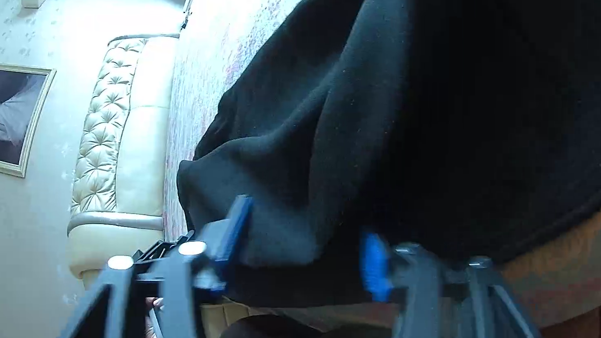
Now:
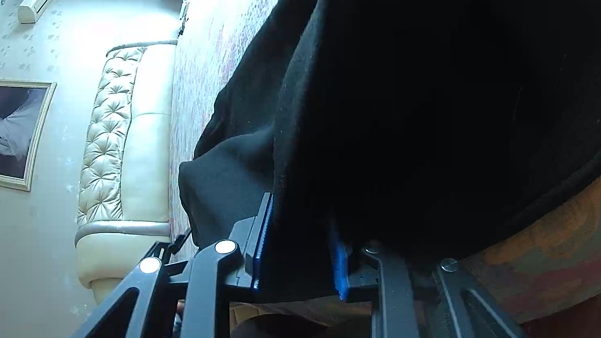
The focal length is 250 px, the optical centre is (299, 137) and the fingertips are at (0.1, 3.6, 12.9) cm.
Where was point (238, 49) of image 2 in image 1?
[245, 51]
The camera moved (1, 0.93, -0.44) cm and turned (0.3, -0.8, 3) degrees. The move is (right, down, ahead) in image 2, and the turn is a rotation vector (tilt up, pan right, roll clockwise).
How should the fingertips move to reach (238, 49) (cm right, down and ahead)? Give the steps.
In image 1: (245, 51)
Lens distortion: small
With the camera's turn undone = (245, 51) rotated by (-0.3, 0.8, -3) degrees = (244, 56)
Parallax in y = 56 - 49 = 7 px, too small to triangulate
Depth ≈ 32.9 cm
Right of the camera ≈ -8.5 cm
Down from the camera ≈ -12.3 cm
Offset = (right, down, depth) - fingertips = (-8.5, -12.3, 32.9) - (0.1, 3.6, 12.9) = (-8.6, -15.9, 20.0) cm
Would closing now pinch that exact spot? no
